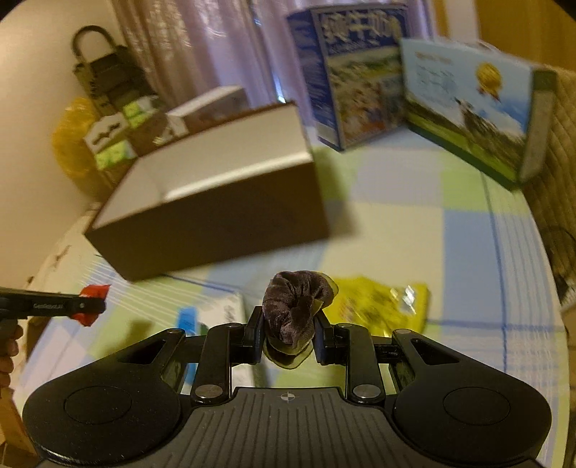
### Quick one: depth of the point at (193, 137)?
~47.4cm

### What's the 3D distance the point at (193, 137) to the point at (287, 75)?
~115.0cm

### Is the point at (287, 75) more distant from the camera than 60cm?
Yes

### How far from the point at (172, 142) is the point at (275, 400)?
~54.0cm

